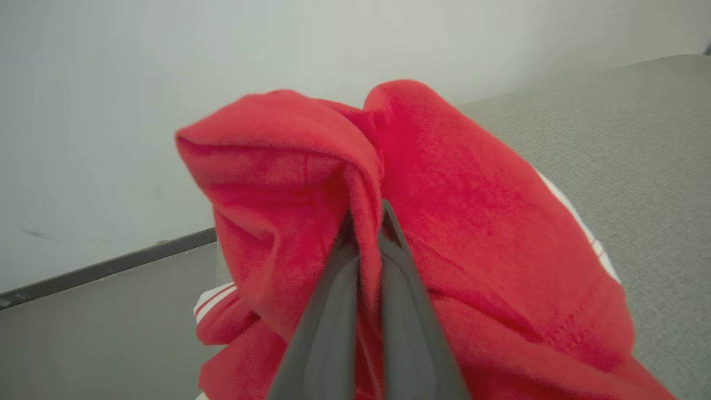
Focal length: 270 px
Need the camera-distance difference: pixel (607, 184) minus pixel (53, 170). -24.2 cm
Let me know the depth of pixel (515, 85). 67.8 cm
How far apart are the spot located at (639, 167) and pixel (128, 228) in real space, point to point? 90.3 cm
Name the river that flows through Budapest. The Danube flows through Budapest.
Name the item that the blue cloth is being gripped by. The cloth is red, held by gripper jaws.
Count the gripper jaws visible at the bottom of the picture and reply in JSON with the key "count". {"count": 2}
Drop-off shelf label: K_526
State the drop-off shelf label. K_526
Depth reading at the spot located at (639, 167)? 27.5 cm
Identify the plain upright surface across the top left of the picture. A pale wall.
